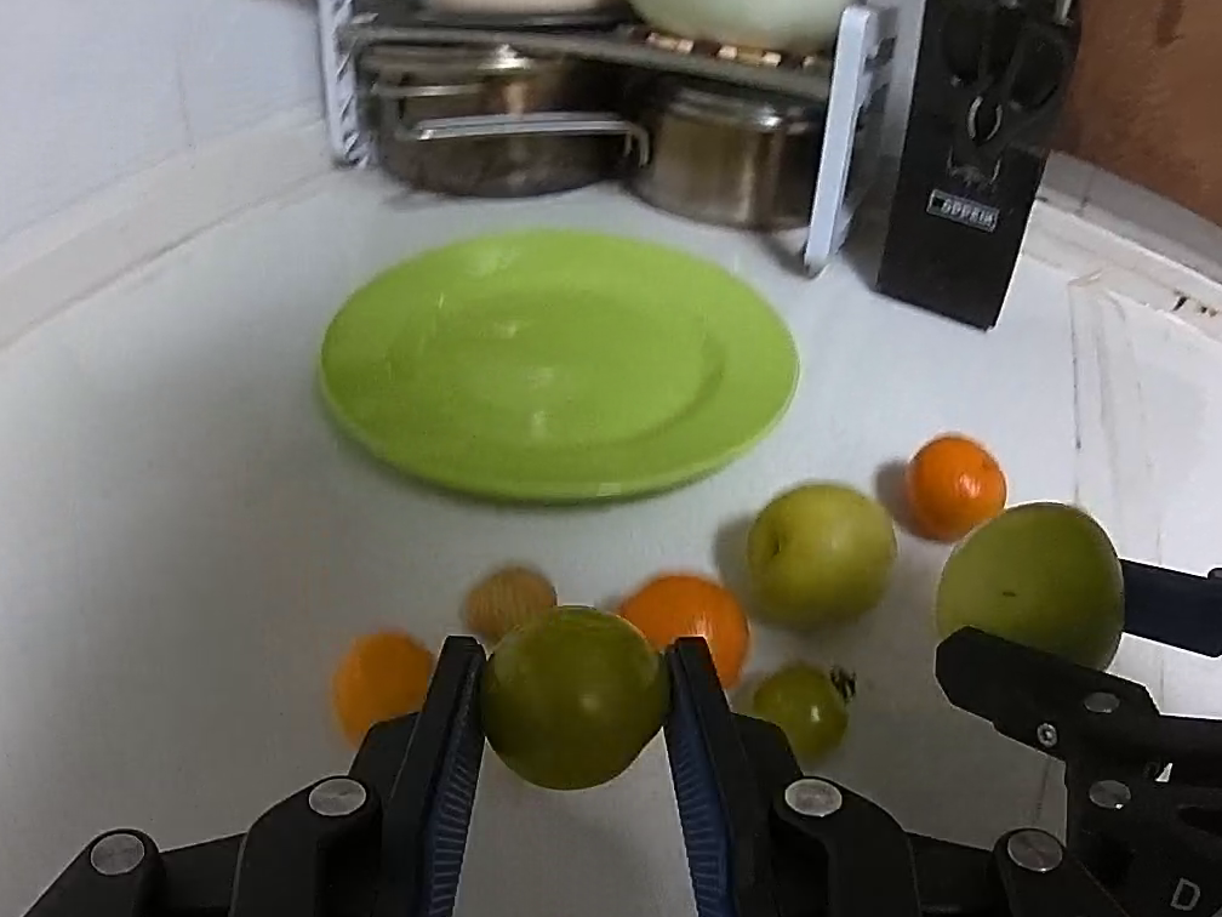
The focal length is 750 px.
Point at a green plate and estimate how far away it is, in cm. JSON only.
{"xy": [531, 364], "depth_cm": 34.6}
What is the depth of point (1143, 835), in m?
0.072
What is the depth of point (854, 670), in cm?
22.9
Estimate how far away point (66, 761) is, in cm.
18.8
